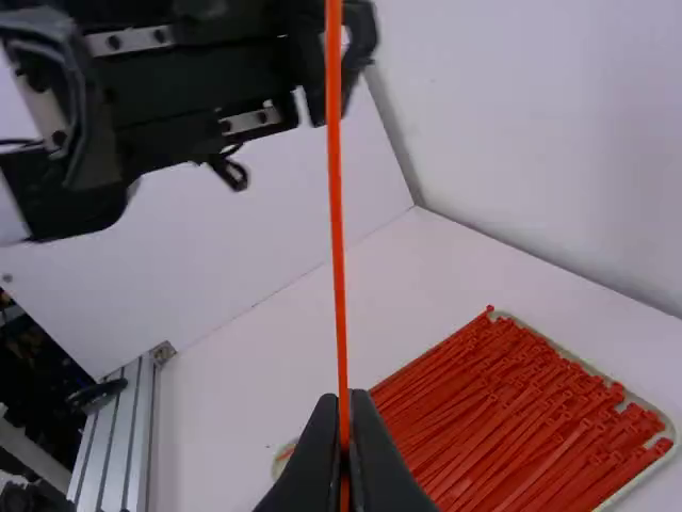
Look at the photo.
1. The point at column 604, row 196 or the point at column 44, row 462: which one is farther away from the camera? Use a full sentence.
Of the pair the point at column 604, row 196 and the point at column 44, row 462, the one farther out is the point at column 44, row 462.
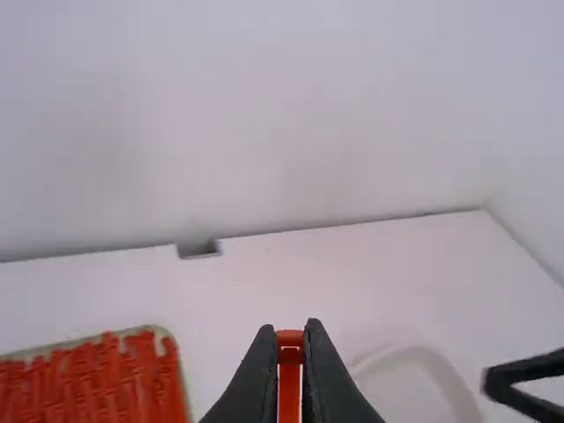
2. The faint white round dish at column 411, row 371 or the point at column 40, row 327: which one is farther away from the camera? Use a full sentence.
Of the pair the faint white round dish at column 411, row 371 and the point at column 40, row 327, the one farther out is the faint white round dish at column 411, row 371.
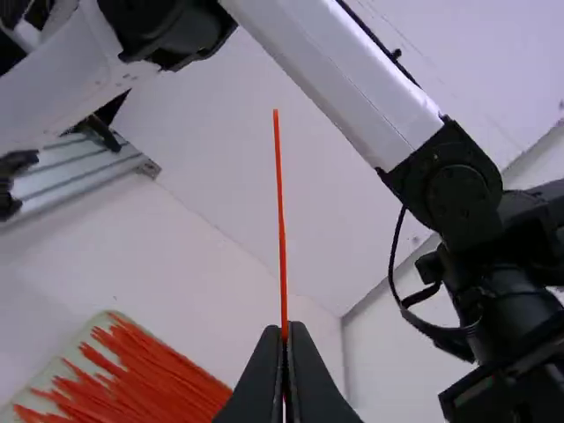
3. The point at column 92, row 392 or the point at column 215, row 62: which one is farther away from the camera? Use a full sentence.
Of the pair the point at column 92, row 392 and the point at column 215, row 62, the one farther out is the point at column 215, row 62.
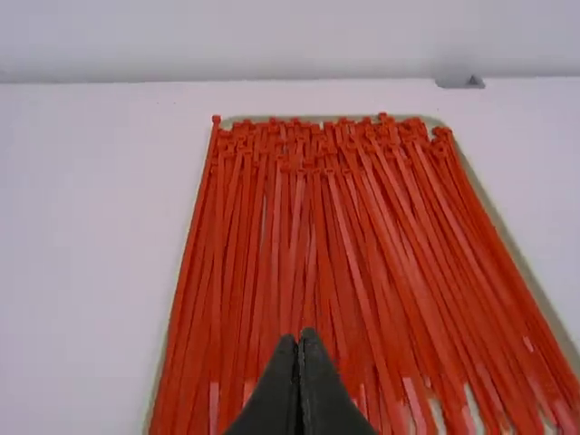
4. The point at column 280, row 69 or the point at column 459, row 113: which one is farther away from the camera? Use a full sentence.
Of the pair the point at column 280, row 69 and the point at column 459, row 113, the one farther out is the point at column 280, row 69.
